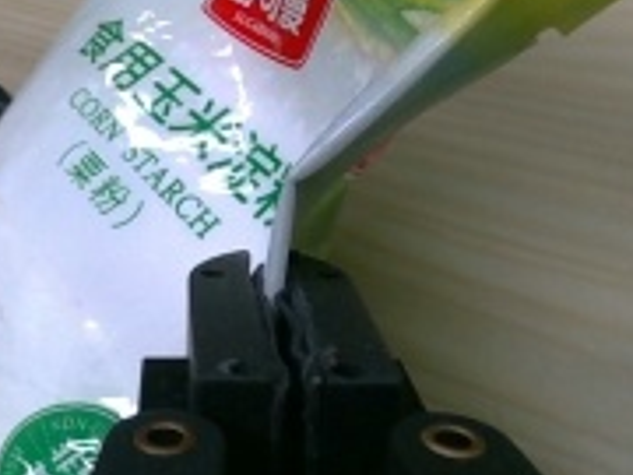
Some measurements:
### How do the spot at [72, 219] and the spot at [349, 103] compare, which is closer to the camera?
the spot at [349, 103]

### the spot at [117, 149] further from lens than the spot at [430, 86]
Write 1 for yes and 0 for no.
1

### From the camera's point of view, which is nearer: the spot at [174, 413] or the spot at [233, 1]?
the spot at [174, 413]

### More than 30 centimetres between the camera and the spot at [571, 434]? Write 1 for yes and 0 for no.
0

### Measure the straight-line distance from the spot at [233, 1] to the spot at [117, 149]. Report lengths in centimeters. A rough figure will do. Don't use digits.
three centimetres

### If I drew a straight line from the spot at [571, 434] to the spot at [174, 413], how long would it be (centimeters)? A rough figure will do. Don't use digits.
thirteen centimetres

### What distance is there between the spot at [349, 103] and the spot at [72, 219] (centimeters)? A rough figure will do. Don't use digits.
five centimetres

